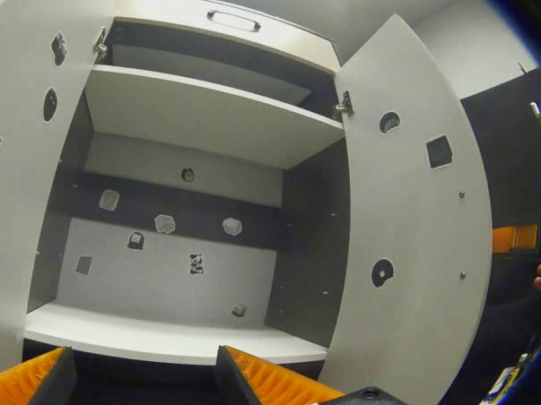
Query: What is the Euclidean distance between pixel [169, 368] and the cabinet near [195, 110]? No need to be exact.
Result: 60 cm
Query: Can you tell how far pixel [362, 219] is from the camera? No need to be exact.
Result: 46 cm
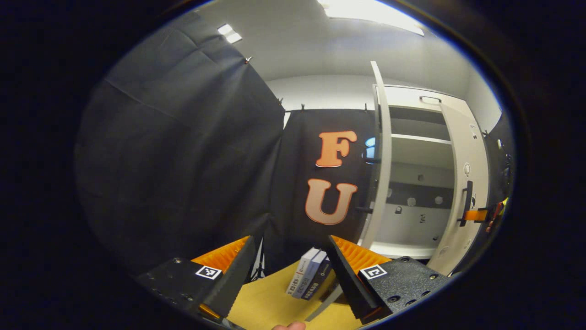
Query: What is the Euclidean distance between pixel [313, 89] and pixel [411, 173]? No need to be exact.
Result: 161 cm
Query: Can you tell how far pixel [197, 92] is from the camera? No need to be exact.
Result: 39 cm
